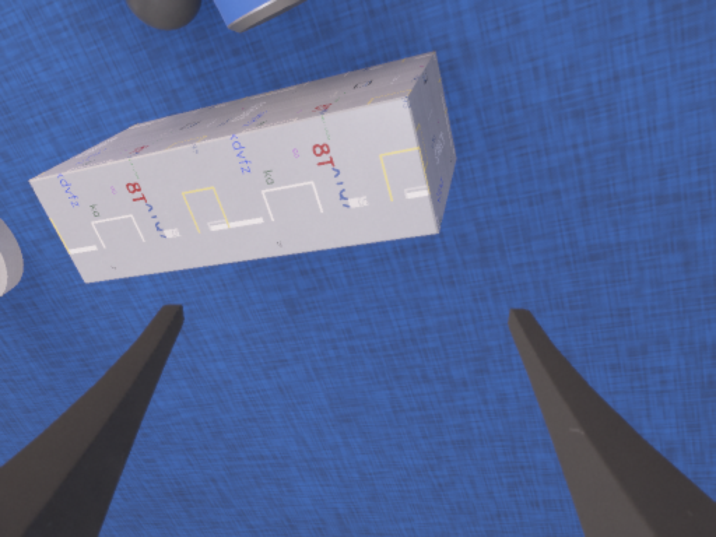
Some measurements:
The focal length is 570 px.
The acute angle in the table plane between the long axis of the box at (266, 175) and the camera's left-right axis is 15 deg.
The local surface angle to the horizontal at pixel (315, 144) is 0 deg.
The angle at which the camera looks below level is 57 deg.
